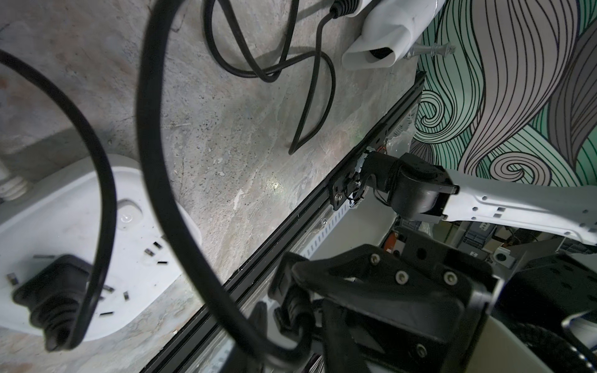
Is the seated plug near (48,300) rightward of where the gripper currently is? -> Nope
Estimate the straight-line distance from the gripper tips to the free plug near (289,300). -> Right now, the free plug near (289,300) is 0.005 m from the gripper tips.
